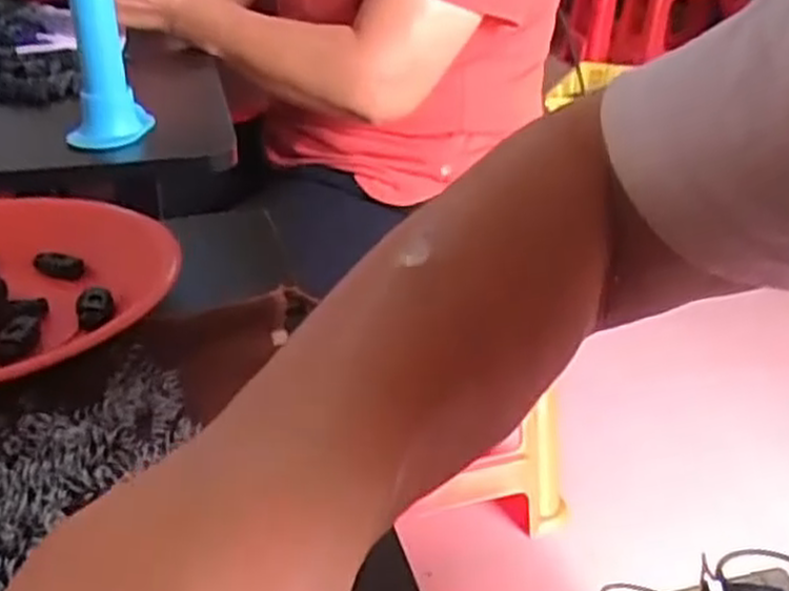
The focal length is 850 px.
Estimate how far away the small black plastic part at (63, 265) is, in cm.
46.1
